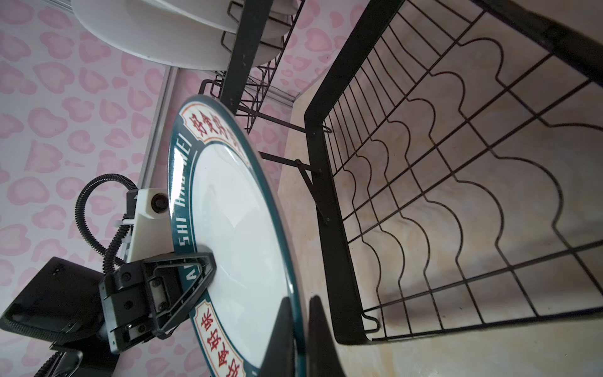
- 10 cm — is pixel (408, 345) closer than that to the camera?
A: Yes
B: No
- B
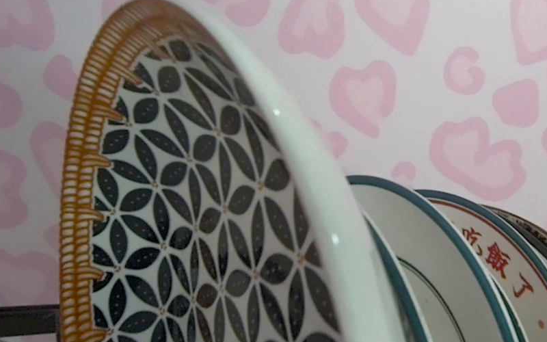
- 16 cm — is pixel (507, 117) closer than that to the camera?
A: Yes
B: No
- B
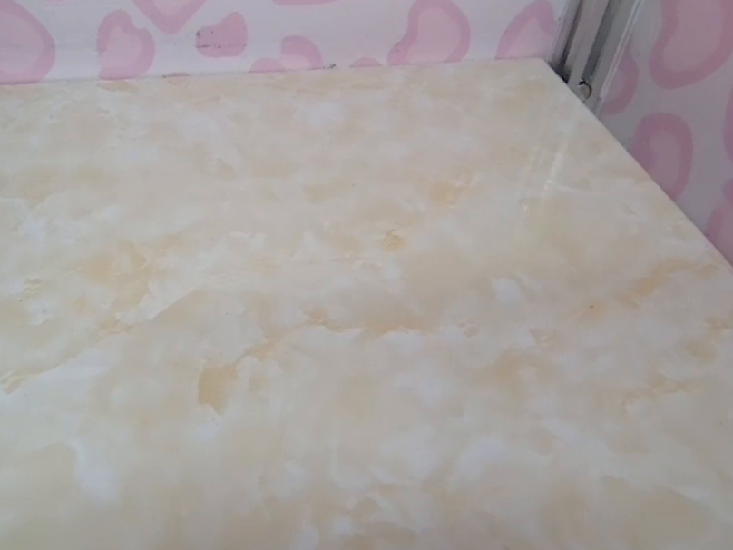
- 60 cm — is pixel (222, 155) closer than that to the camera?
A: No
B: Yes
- B
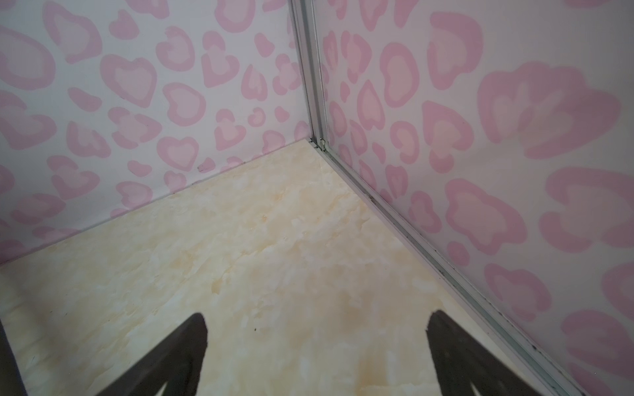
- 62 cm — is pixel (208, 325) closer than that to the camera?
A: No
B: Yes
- B
